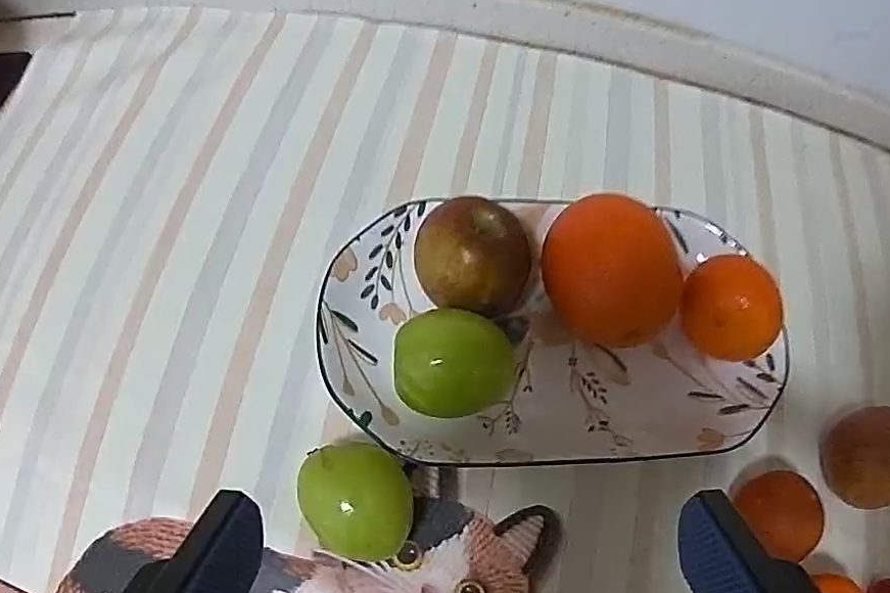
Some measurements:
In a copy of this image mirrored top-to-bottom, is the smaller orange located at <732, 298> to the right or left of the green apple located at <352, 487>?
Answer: Right
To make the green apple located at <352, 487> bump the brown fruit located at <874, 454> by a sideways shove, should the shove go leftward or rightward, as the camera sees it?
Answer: Rightward
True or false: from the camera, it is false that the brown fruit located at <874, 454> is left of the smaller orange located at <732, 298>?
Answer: True
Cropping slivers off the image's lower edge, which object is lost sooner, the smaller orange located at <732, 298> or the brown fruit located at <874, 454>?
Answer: The brown fruit
